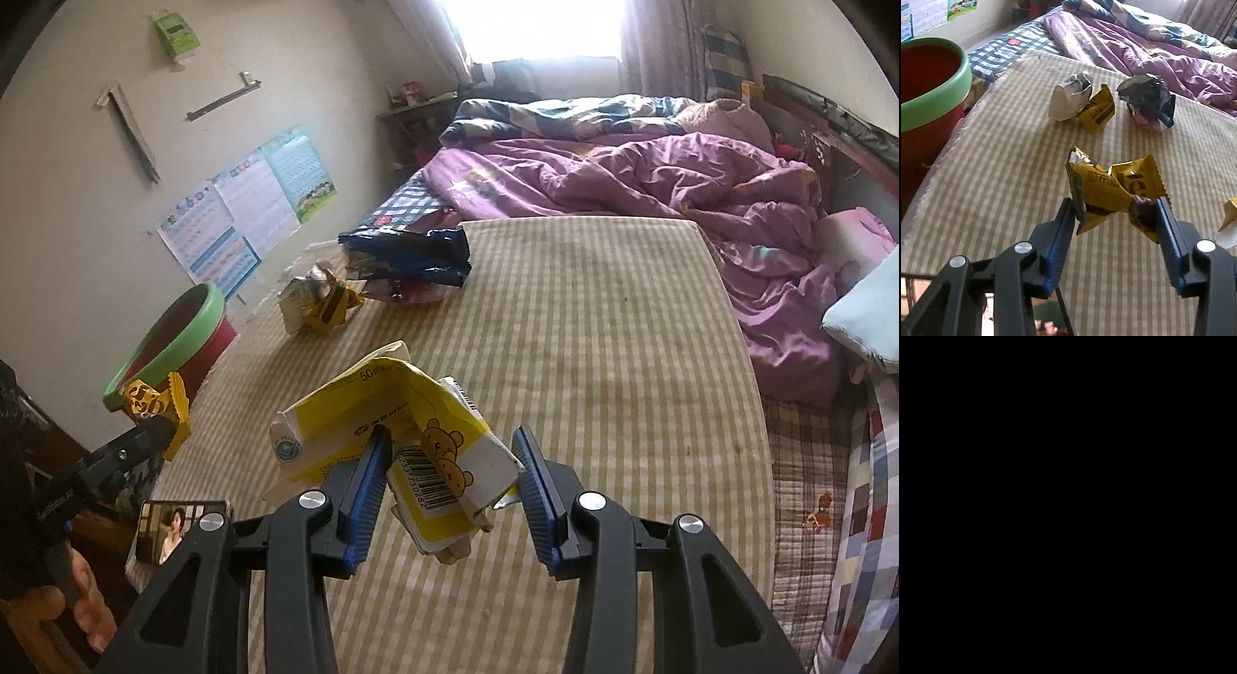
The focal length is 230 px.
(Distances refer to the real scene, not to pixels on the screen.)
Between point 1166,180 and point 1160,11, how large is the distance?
2.80m

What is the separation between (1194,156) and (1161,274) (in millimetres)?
194

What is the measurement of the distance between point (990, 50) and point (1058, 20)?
0.58 metres

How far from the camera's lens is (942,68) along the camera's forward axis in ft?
0.99

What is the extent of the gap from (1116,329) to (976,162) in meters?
0.21

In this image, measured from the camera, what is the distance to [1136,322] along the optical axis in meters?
0.17

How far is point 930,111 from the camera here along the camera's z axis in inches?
7.64

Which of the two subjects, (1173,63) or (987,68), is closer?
(987,68)

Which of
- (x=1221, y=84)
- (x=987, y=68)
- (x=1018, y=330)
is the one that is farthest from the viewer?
(x=1221, y=84)

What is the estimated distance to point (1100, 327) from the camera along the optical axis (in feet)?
0.53

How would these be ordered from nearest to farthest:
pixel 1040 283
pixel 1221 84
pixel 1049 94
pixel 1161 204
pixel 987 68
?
pixel 1040 283 → pixel 1161 204 → pixel 1049 94 → pixel 987 68 → pixel 1221 84

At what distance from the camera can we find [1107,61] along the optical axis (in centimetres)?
103.7

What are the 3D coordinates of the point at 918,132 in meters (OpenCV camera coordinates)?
(-0.154, -0.030, 0.193)

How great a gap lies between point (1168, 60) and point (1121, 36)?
1.523 ft

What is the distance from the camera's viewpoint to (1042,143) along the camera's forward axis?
273 mm

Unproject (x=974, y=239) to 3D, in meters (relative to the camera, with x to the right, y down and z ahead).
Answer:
(-0.089, 0.065, 0.191)

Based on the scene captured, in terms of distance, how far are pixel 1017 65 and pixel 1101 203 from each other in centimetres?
33.7

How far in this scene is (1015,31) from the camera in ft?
3.82

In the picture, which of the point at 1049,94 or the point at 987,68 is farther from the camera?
the point at 987,68

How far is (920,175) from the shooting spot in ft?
0.73

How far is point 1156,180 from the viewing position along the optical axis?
0.12 metres

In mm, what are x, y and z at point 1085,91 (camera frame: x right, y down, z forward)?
(19, -96, 278)

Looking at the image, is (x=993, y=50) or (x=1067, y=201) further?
(x=993, y=50)
